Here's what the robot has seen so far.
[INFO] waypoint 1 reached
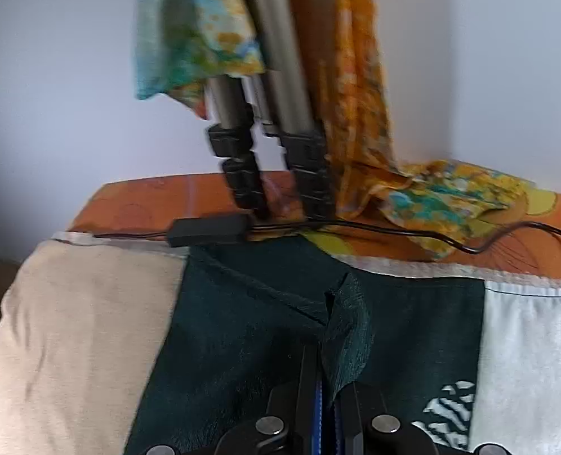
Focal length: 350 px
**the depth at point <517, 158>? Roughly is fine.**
20 centimeters.

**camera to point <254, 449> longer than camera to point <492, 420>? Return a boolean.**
False

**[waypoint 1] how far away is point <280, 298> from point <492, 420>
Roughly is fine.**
13 centimeters.

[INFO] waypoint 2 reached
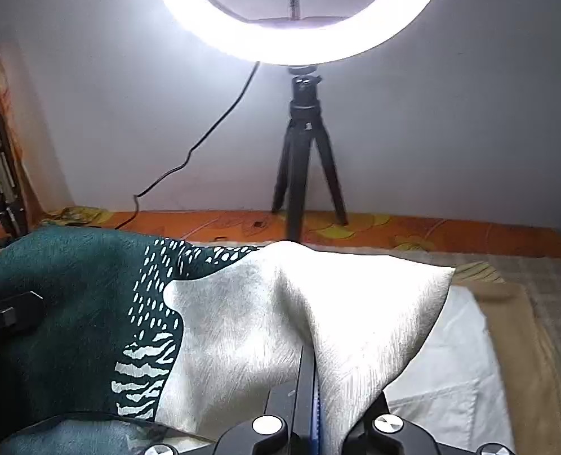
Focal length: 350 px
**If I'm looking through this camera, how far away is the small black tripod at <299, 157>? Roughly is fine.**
37 centimeters.

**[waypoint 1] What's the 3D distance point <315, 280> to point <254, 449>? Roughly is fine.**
13 centimeters.

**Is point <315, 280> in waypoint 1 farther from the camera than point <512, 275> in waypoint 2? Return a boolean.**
False

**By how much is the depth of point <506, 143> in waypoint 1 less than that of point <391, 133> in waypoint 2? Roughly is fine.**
24 centimeters.

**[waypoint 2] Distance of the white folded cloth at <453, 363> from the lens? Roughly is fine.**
22 centimeters.

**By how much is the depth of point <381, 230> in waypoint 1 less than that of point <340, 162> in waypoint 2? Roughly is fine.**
26 centimeters.

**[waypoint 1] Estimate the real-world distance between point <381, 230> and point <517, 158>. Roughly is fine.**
12 centimeters.

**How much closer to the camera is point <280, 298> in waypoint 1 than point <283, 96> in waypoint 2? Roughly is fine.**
24 centimeters.

